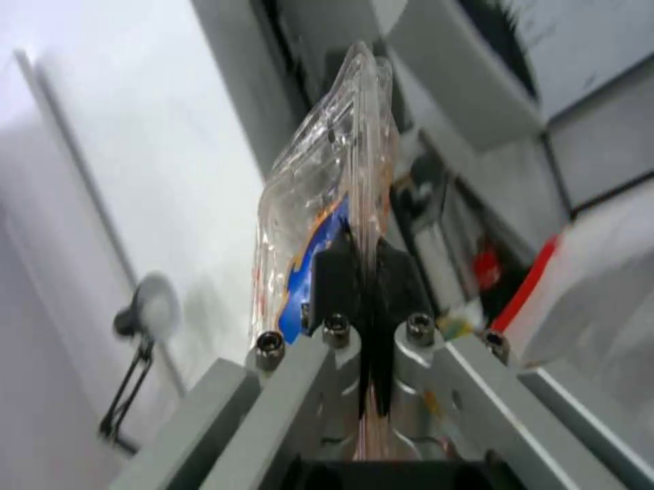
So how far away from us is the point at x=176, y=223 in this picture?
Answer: Approx. 877 millimeters
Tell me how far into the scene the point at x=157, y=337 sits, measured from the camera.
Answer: Approx. 760 millimeters
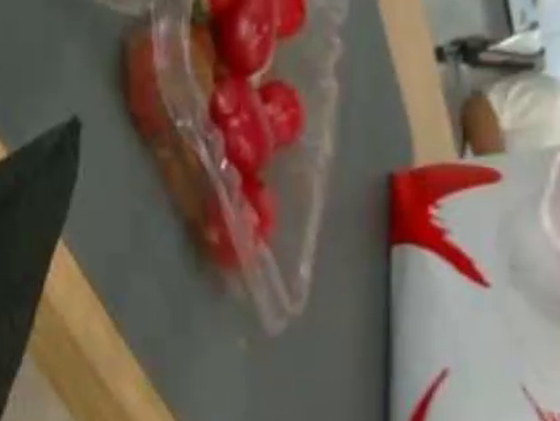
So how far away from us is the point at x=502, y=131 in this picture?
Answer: Approx. 2179 millimeters
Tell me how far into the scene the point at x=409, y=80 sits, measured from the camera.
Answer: Approx. 667 millimeters
